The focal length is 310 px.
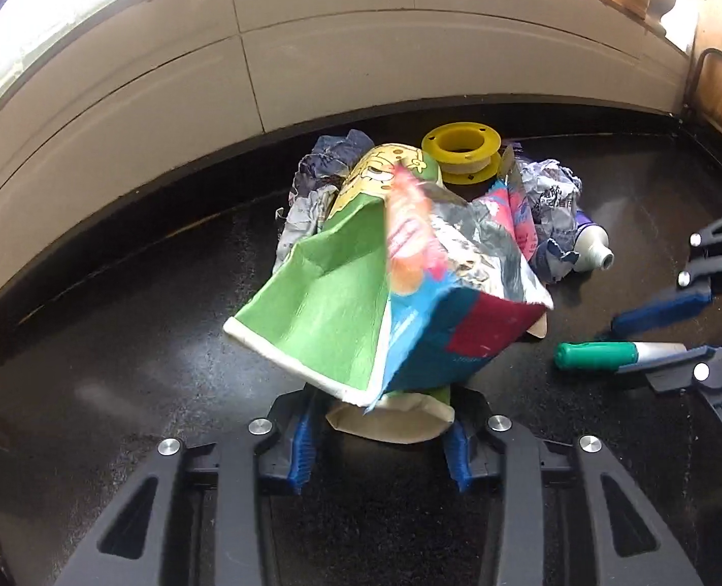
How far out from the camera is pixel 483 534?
3.50 inches

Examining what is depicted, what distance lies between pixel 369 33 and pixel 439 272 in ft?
0.60

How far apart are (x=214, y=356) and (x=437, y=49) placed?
243 mm

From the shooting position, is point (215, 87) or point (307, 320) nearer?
point (307, 320)

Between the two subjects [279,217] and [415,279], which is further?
[279,217]

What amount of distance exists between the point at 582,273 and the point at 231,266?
20.9 cm

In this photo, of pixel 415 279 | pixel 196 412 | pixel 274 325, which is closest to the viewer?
pixel 415 279

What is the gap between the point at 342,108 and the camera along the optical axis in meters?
0.19

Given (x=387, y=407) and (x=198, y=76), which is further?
(x=198, y=76)

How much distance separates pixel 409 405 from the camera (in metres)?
0.08

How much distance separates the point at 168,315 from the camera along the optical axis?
0.518 feet

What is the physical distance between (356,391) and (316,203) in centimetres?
10.7

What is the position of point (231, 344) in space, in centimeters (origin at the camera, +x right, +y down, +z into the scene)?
(-6.5, 2.6, 14.6)

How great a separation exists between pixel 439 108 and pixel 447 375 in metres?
0.20

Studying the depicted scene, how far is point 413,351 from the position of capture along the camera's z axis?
0.220ft

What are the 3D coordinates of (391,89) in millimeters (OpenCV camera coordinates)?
(20, -145, 188)

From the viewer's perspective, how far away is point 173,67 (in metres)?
0.12

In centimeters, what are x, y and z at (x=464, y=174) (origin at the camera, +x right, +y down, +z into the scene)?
(6.8, -7.8, 18.8)

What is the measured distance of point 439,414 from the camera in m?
0.09

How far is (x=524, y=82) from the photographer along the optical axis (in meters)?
0.20

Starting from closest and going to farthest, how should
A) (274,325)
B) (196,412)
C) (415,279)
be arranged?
(415,279)
(274,325)
(196,412)

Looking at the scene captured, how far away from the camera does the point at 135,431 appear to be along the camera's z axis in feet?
0.39

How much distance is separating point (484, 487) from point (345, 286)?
74 millimetres
